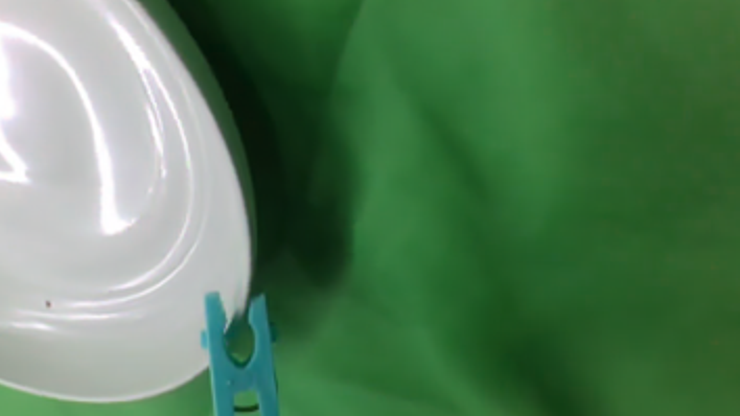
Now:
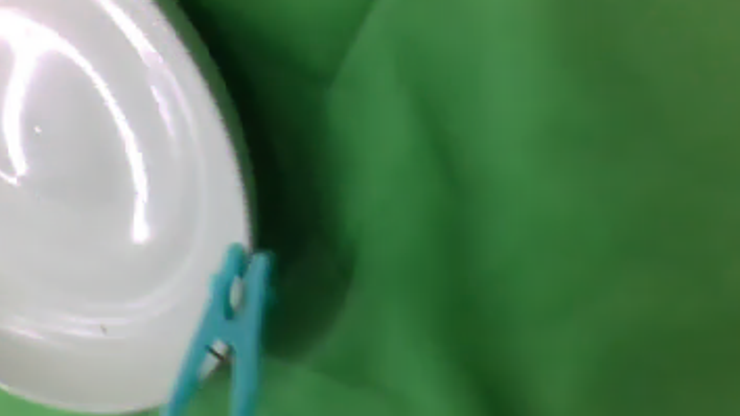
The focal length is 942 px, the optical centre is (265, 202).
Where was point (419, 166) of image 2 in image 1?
[433, 170]
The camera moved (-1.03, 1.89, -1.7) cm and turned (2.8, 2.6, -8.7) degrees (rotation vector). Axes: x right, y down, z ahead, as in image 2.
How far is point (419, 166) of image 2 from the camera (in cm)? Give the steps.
Same point in image 1: (433, 170)
Lens distortion: small
Corrected for the turn = (433, 170) rotated by (-2.8, -2.6, 8.7) degrees = (389, 238)
Parallax in y = 238 - 166 = 72 px
Pixels from centre = 238 - 202 = 36 px
Depth = (focal length × move down - pixels from centre × move ahead) / parallax = (942 × 1.89 - 36 × (-1.7)) / 72 = (1780.38 - (-61.2)) / 72 = 1841.58 / 72 = 25.6 cm
